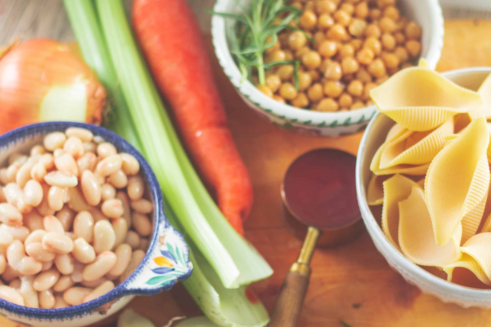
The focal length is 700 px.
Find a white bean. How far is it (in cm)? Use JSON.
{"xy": [103, 237], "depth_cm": 33.3}
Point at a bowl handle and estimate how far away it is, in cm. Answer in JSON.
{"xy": [160, 264], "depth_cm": 32.8}
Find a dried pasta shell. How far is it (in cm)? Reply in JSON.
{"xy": [423, 98], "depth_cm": 31.7}
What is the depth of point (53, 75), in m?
0.384
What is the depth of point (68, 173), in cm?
33.8
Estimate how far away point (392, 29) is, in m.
0.409
